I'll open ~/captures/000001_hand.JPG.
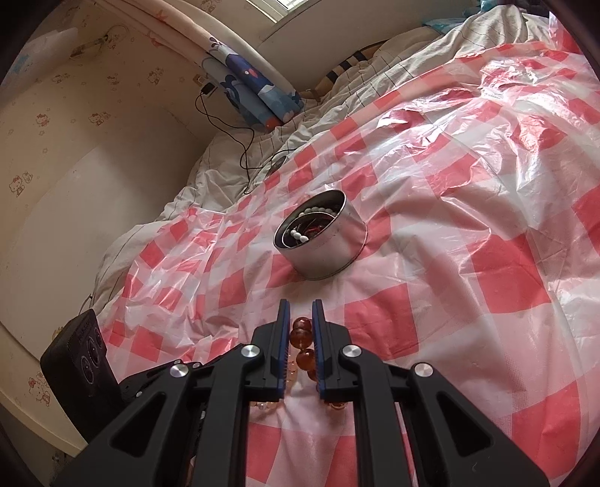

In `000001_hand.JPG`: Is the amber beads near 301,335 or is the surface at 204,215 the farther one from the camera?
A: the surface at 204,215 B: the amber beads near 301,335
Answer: A
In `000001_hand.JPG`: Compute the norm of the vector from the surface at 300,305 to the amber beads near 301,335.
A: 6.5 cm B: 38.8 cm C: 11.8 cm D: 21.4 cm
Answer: C
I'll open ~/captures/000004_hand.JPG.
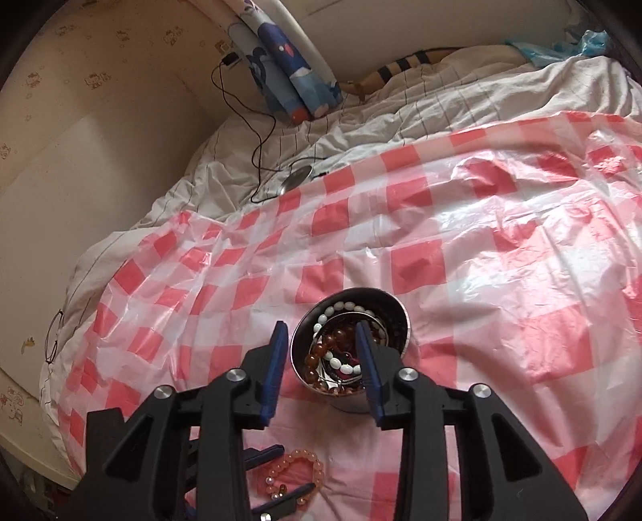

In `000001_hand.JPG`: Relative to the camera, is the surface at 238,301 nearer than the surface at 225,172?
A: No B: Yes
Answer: B
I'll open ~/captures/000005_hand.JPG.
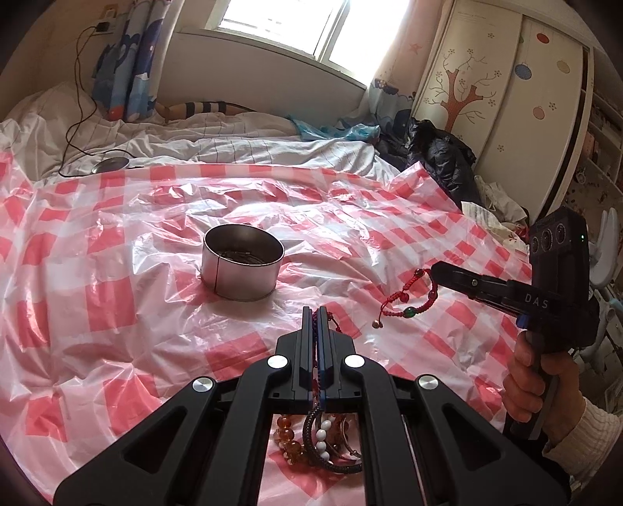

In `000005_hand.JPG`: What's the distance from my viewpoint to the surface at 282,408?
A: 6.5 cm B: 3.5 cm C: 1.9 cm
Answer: A
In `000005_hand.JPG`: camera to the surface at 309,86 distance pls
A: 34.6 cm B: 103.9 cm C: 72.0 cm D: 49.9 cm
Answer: B
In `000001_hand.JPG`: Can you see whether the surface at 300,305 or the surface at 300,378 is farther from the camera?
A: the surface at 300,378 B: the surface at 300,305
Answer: B
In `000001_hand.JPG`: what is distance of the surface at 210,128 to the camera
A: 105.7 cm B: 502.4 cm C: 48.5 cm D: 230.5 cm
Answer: A
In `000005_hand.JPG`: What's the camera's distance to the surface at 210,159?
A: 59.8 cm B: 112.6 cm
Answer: A
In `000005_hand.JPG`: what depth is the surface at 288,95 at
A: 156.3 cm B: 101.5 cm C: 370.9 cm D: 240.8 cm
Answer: B
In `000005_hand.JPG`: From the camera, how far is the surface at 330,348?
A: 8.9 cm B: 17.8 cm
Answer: A
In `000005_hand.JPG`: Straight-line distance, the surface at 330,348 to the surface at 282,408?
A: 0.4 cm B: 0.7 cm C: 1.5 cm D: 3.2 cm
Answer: D
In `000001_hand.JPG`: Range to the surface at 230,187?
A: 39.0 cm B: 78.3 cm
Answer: B
